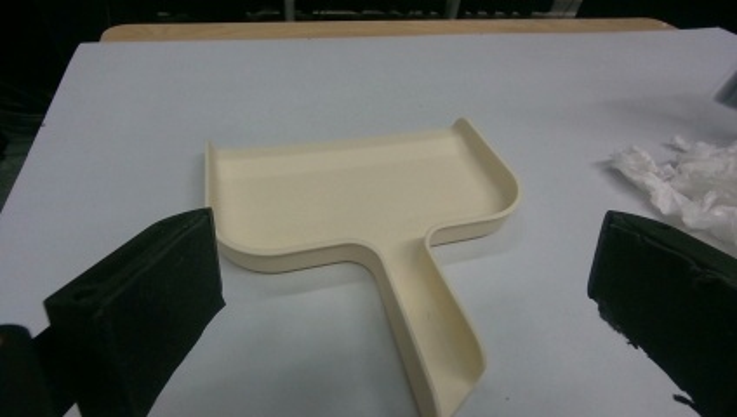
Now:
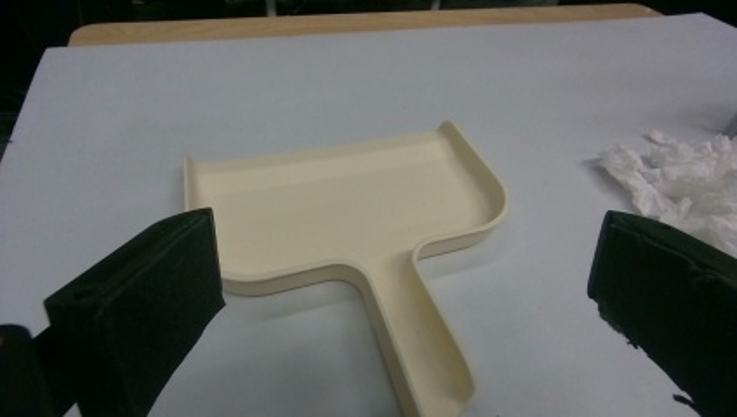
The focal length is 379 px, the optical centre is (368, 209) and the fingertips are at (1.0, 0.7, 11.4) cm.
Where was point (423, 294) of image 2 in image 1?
[436, 277]
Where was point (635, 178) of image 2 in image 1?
[650, 178]
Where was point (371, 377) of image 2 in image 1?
[381, 356]
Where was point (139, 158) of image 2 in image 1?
[163, 145]
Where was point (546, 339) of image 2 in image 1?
[557, 328]
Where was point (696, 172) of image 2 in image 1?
[714, 170]
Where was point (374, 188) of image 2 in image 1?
[389, 177]
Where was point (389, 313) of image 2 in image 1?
[402, 294]
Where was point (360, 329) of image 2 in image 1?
[372, 309]
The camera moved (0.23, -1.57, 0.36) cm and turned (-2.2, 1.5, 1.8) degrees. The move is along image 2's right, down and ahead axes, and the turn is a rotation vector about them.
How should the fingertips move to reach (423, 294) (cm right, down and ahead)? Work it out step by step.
Match in image 1: (436, 277)
Lens distortion: small
With the camera's turn undone = (436, 277) rotated by (2.2, -1.5, -1.8) degrees = (427, 260)
Disparity in y = 260 - 294 = -34 px
Pixels from centre = 260 - 209 = 51 px
Depth = (focal length · move down - pixels from centre · move ahead) / disparity = (379 · (-1.57) - 51 · 0.36) / (-34) = (-595.03 - 18.36) / (-34) = -613.39 / (-34) = 18.0 cm
Right of the camera = (x - centre x) · depth / focal length = (423 - 368) · 18.0 / 379 = 2.6 cm
Down from the camera = (y - centre y) · depth / focal length = (294 - 209) · 18.0 / 379 = 4.0 cm
Offset = (right, down, depth) - fingertips = (2.6, 4.0, 18.0) - (1.0, 0.7, 11.4) = (1.6, 3.3, 6.6) cm
Would the fingertips close on that exact spot? no
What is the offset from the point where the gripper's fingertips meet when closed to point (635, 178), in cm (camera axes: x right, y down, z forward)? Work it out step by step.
Match in image 1: (650, 178)
Lens distortion: small
With the camera's turn undone = (650, 178) rotated by (2.2, -1.5, -1.8) degrees = (635, 155)
Disparity in y = 155 - 178 = -23 px
Pixels from centre = 155 - 209 = -54 px
Depth = (focal length · move down - pixels from centre · move ahead) / disparity = (379 · (-1.57) - (-54) · 0.36) / (-23) = (-595.03 - (-19.44)) / (-23) = -575.59 / (-23) = 25.0 cm
Right of the camera ≈ 17.8 cm
Down from the camera ≈ -2.1 cm
Offset = (right, down, depth) - fingertips = (17.8, -2.1, 25.0) - (1.0, 0.7, 11.4) = (16.8, -2.8, 13.6) cm
Would the fingertips close on that exact spot? no
